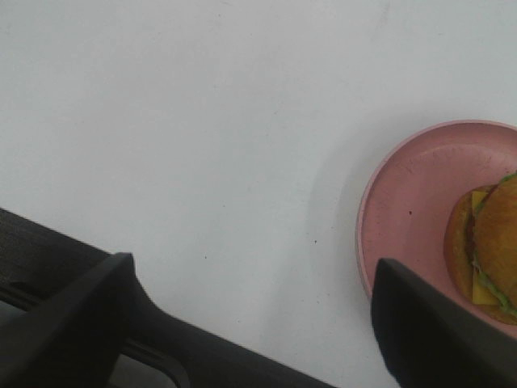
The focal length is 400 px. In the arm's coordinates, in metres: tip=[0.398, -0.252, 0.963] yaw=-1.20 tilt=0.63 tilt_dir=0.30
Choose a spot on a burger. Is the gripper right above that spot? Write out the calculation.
Burger: at (489, 246)
Going straight down, the gripper lands at: (239, 288)
Error right in the image ~ 0.156 m
Error up in the image ~ 0.025 m
Image right, in the arm's axes = (cos(yaw), sin(yaw)) = (cos(-1.20), sin(-1.20)) = (0.362, -0.932)
Image up, in the arm's axes = (-sin(yaw), cos(yaw)) = (0.932, 0.362)
Move = error right * image right + error up * image up = 0.156 * (0.362, -0.932) + 0.025 * (0.932, 0.362) = (0.080, -0.136) m
Target = tip + move = (0.398, -0.252) + (0.080, -0.136) = (0.478, -0.388) m
Distance to move = sqrt(0.080**2 + (-0.136)**2) = 0.158 m
Lined up (within 0.02 m)? 0.158 >= 0.02, so no
